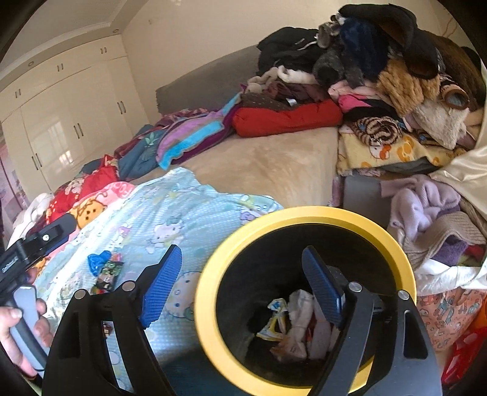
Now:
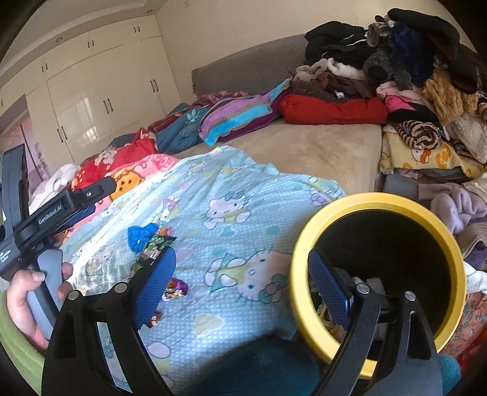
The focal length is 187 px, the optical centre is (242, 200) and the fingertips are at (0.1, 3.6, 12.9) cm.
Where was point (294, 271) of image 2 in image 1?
[198, 294]
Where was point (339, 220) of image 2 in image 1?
[262, 238]
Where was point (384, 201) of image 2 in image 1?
[313, 215]
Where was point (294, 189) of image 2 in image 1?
[224, 210]
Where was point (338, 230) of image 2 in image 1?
[262, 247]
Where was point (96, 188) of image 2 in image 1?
[53, 229]
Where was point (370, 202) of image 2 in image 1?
[296, 217]
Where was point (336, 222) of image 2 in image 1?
[258, 240]
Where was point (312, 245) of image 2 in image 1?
[225, 266]
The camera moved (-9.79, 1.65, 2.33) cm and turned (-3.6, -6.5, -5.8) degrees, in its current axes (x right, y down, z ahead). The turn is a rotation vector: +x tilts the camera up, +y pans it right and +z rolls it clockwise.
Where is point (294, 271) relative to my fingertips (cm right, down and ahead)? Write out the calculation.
Same point in image 1: (198, 294)
Lens distortion: too large to triangulate
Depth by eye ≈ 19.0 cm
Right of the camera ≈ 5.8 cm
Down from the camera ≈ 7.9 cm
From the fingertips = (right, down, depth) - fingertips = (5.8, 7.9, 19.0) - (0.1, 3.6, 12.9) = (5.7, 4.3, 6.1) cm
Would closing now pinch that exact spot? no
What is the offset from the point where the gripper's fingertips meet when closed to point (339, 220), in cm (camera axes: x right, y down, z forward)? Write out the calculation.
Same point in image 1: (262, 238)
Lens distortion: too large to triangulate
Depth by eye ≈ 25.8 cm
Right of the camera ≈ 15.0 cm
Down from the camera ≈ 3.0 cm
From the fingertips = (right, down, depth) - fingertips = (15.0, 3.0, 25.8) - (0.1, 3.6, 12.9) = (14.9, -0.6, 12.9) cm
Would closing now pinch that exact spot? no
